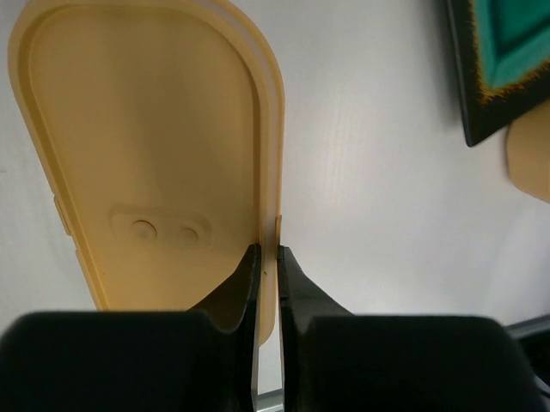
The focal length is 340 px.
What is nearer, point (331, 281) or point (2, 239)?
point (2, 239)

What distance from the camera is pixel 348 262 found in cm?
28.0

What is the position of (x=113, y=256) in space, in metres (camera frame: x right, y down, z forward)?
(-0.078, 0.023, 0.159)

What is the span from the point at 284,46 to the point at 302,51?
0.039 feet

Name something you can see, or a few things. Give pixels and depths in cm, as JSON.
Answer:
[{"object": "lid", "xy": [147, 146], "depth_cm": 12.9}]

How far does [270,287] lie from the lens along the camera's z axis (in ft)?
0.487

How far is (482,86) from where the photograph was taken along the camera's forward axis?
226 millimetres

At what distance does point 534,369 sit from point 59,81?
0.640 metres

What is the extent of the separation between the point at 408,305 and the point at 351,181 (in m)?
0.173

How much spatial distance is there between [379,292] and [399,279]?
0.88 inches

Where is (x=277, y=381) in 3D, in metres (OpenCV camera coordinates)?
(0.001, 0.167, 0.323)

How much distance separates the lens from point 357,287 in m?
0.299

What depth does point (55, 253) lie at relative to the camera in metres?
0.194

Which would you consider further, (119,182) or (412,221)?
(412,221)

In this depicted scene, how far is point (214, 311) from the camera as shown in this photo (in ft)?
0.248

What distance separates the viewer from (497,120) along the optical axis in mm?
239

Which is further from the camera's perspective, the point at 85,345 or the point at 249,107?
the point at 249,107

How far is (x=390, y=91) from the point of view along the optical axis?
0.220 meters
